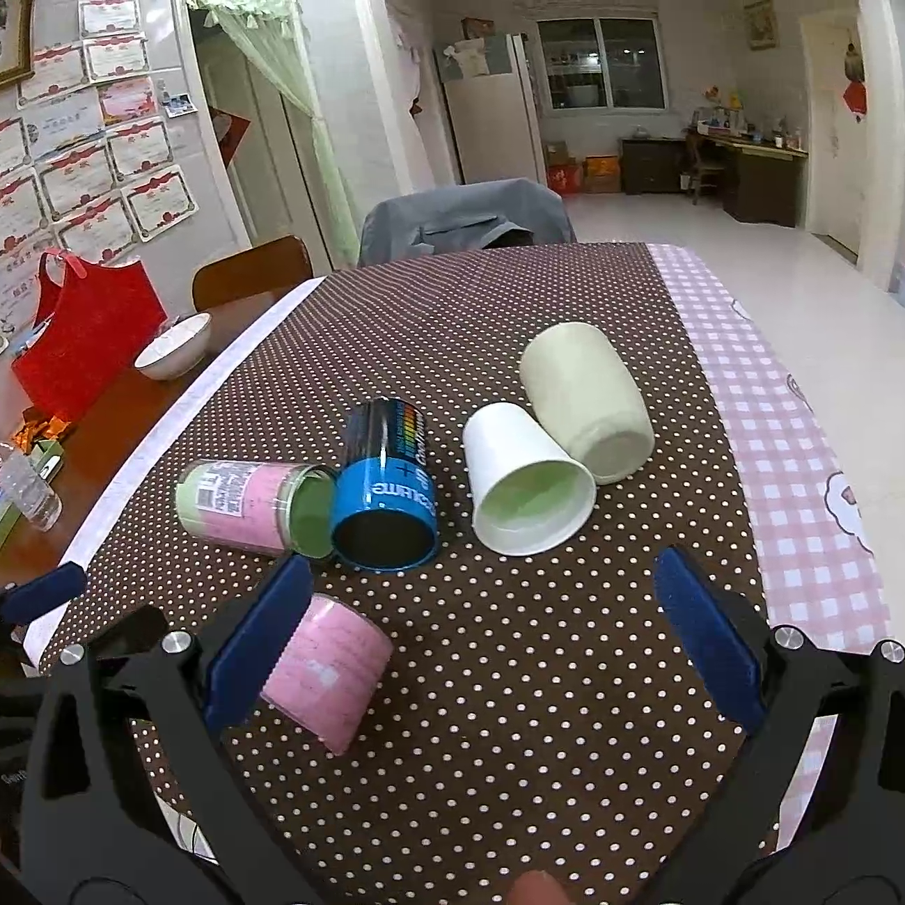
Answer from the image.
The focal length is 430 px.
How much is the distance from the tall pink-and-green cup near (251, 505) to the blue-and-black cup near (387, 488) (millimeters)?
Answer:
96 millimeters.
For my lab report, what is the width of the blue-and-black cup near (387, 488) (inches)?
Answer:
2.4 inches.
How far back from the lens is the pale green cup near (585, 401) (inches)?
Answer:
10.4 inches.
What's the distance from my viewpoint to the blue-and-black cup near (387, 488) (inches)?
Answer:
9.5 inches.
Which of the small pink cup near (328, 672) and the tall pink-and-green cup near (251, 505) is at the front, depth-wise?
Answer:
The small pink cup.
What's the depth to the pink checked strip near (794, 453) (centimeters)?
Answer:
27.5 centimeters.
